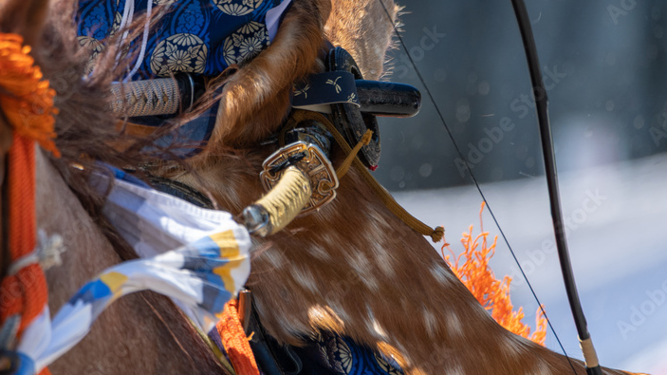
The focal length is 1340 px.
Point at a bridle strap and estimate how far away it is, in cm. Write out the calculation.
Location: (23, 240)
Opposite edges: (21, 136), (21, 331)
Apparent size = 331 - 136 = 195 px
Actual size ≈ 20.5 cm
Depth = focal length × actual size / apparent size = 1340 × 20.5 / 195 = 140.9 cm
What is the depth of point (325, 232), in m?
1.98
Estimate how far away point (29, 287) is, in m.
1.41
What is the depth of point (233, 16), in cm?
203.4
